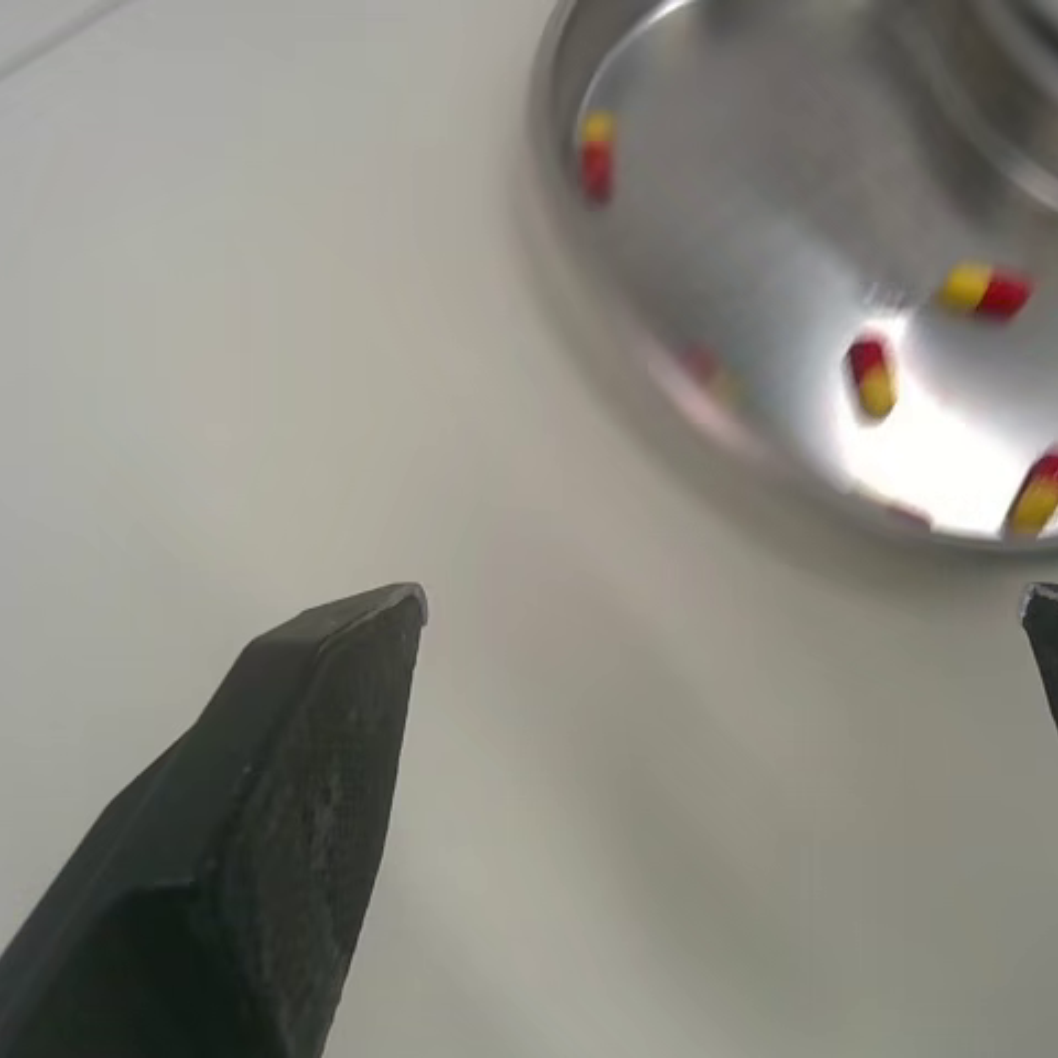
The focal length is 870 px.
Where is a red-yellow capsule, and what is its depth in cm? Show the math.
Position in the image: (979, 287)
Edges: (947, 282), (1026, 302)
Size in the image = √((1026 - 947)² + (302 - 282)²) = 81 px
Physical size ≈ 1.8 cm
Distance = focal length · physical size / size in the image = 870 · 1.8 / 81 = 19.3 cm
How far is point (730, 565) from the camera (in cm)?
18.2
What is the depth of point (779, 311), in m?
0.200
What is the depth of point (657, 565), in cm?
18.1
